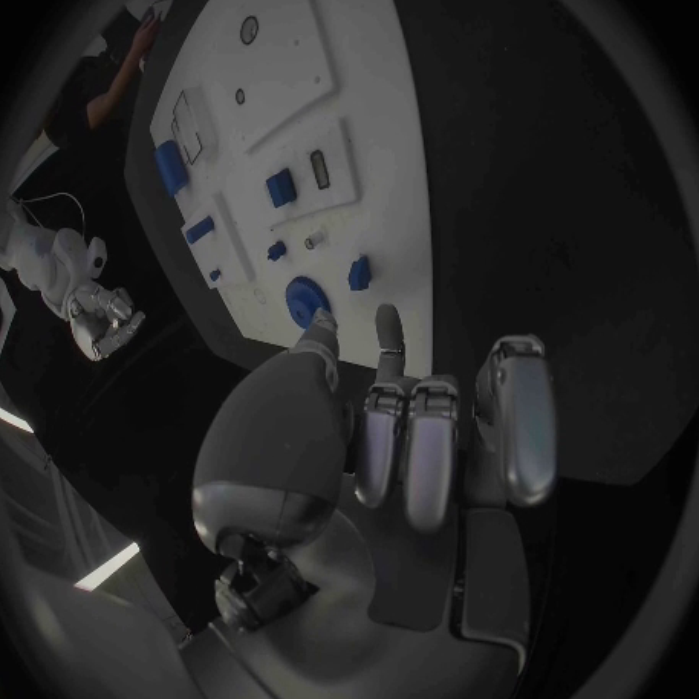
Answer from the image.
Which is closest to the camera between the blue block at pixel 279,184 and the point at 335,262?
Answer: the blue block at pixel 279,184
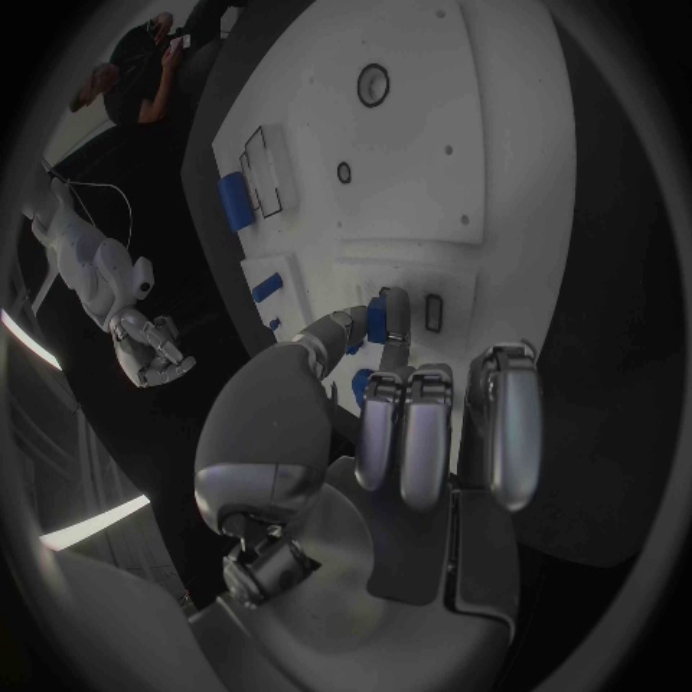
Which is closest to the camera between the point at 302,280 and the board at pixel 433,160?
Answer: the board at pixel 433,160
